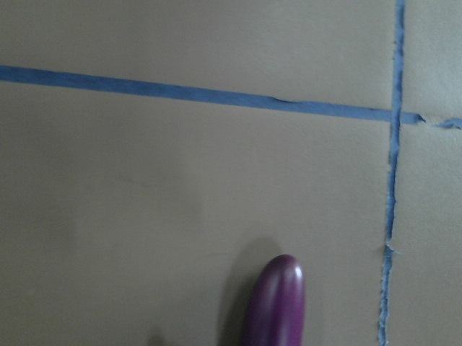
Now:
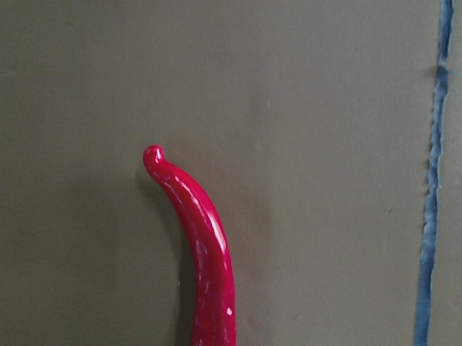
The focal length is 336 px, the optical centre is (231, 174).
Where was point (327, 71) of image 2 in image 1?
[303, 259]
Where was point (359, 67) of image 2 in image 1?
[327, 253]
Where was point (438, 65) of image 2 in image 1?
[385, 245]
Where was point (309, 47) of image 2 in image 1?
[288, 241]
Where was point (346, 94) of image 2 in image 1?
[317, 277]
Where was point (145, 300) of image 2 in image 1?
out of view
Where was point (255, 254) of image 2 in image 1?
out of view
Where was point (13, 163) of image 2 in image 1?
out of view
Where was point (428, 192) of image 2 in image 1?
out of view
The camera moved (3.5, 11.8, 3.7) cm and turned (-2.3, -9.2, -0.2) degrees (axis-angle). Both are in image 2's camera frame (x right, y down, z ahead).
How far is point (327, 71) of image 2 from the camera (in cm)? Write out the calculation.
Same point in image 1: (303, 259)
Lens distortion: small
Without the rotation = (303, 259) rotated by (2.3, 9.2, 0.2) degrees = (361, 249)
Shift in y = 249 - 71 = 178 px
Pixels from centre = 249 - 174 = 75 px
Depth = (focal length · move down - pixels from centre · move ahead) / shift = (336 · 11.8 - 75 · 3.7) / 178 = (3964.8 - 277.5) / 178 = 3687.3 / 178 = 20.7 cm
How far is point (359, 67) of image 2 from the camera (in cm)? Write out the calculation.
Same point in image 1: (327, 253)
Lens distortion: small
Without the rotation = (327, 253) rotated by (2.3, 9.2, 0.2) degrees = (387, 244)
Shift in y = 244 - 67 = 177 px
Pixels from centre = 244 - 174 = 70 px
Depth = (focal length · move down - pixels from centre · move ahead) / shift = (336 · 11.8 - 70 · 3.7) / 177 = (3964.8 - 259) / 177 = 3705.8 / 177 = 20.9 cm
